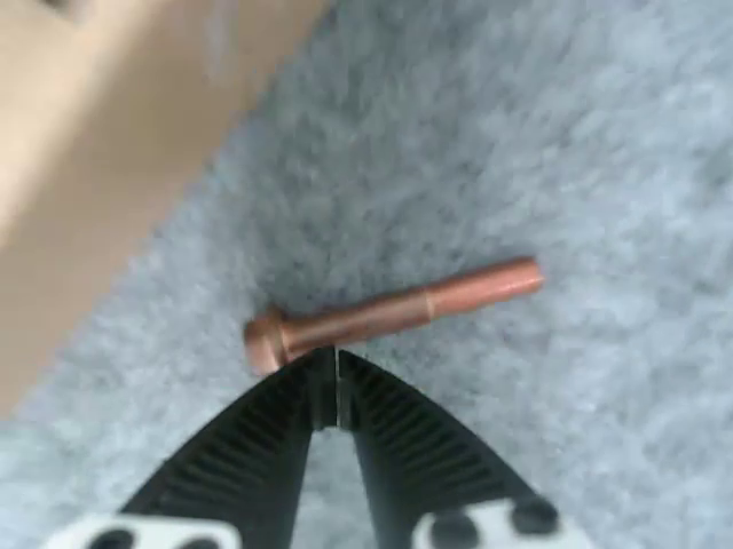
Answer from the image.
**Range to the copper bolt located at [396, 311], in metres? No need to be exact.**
0.13 m.

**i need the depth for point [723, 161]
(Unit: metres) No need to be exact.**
It's roughly 0.13 m from the lens.

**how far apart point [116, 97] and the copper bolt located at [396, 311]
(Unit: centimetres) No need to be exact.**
They're about 8 cm apart.

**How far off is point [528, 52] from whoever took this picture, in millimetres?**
The depth is 126 mm.

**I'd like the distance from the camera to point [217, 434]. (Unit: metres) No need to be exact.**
I'd estimate 0.10 m.

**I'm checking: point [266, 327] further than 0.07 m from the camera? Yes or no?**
Yes

